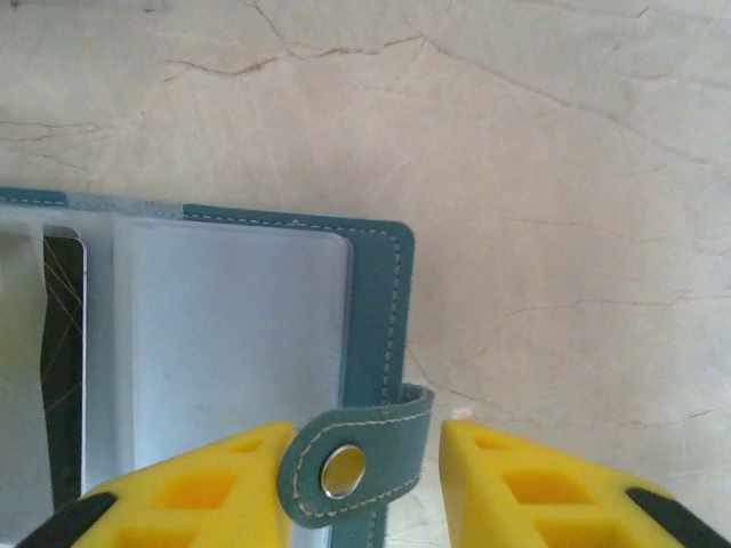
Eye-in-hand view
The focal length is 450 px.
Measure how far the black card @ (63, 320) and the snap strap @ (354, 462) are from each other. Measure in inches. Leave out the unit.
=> 3.6
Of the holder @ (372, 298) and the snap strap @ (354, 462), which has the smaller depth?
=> snap strap
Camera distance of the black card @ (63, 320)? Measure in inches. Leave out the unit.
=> 4.8
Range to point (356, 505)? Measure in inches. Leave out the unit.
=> 3.3
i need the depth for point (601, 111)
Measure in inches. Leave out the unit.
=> 4.9
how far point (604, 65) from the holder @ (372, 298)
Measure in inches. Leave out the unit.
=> 3.6
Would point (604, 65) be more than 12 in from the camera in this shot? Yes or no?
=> no
